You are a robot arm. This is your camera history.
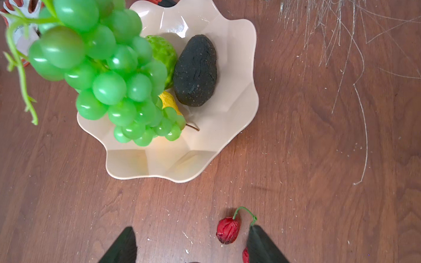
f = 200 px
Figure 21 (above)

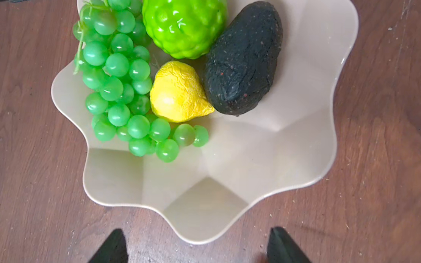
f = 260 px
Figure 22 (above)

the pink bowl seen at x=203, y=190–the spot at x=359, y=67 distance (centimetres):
17.2
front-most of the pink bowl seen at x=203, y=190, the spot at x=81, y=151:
pink bowl seen at x=203, y=190
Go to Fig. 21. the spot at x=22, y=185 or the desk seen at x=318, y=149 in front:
desk seen at x=318, y=149
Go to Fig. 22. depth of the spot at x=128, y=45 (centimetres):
20.7
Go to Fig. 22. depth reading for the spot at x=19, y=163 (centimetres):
32.4
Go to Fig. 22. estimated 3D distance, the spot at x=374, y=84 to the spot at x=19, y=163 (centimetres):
40.8
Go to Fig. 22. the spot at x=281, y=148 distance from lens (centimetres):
20.4
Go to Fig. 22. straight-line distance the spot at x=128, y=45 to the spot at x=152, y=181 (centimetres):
11.4
